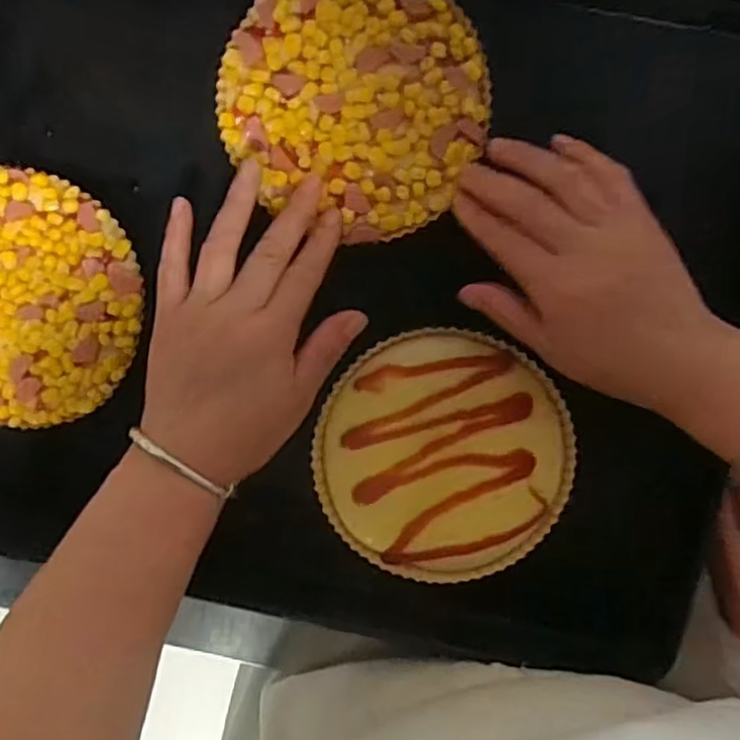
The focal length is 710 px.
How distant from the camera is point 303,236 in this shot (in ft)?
1.240

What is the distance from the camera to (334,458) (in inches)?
16.71

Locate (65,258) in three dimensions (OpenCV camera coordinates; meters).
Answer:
(-0.177, -0.065, 0.408)

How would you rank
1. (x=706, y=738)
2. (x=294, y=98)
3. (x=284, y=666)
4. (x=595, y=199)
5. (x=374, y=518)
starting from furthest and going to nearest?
(x=284, y=666) → (x=374, y=518) → (x=294, y=98) → (x=595, y=199) → (x=706, y=738)

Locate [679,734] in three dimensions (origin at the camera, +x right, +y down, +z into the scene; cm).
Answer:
(9.6, 11.2, 22.1)

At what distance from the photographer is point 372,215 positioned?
396 mm

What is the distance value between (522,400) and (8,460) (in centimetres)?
35.4

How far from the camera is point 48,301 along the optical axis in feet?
1.353

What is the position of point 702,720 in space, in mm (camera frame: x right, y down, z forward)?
(105, 111, 227)

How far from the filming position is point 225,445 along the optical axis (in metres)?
0.356

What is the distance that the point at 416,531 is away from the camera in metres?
0.424

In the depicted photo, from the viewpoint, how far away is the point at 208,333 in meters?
0.358

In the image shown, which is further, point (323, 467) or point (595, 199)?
point (323, 467)

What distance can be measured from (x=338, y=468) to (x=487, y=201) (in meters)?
0.177

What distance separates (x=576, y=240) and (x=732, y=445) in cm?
12.4

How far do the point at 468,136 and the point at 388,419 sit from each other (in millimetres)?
168

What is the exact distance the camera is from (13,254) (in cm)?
40.8

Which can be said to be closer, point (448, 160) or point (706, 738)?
point (706, 738)

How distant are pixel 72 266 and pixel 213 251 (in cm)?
10.3

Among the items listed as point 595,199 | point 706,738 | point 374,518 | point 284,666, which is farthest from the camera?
point 284,666

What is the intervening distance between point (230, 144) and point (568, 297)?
202 millimetres

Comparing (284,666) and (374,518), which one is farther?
(284,666)

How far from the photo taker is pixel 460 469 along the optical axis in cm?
42.1
